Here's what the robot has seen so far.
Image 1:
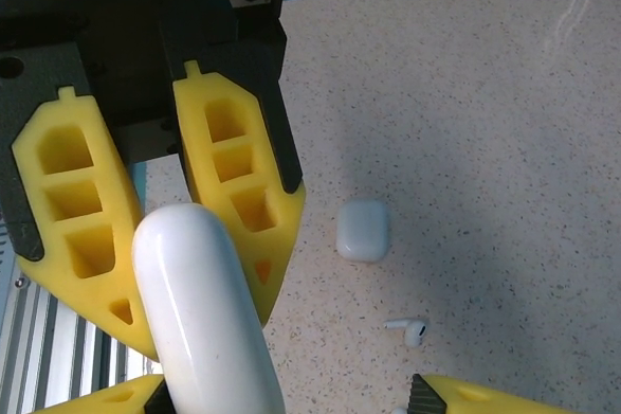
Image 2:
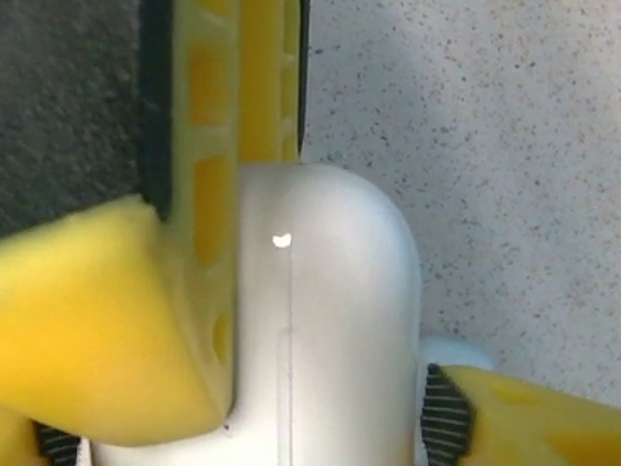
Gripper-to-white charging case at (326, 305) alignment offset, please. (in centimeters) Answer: Right by 0.9 centimetres; up by 2.3 centimetres
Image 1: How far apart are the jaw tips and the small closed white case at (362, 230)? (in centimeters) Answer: 27.9 centimetres
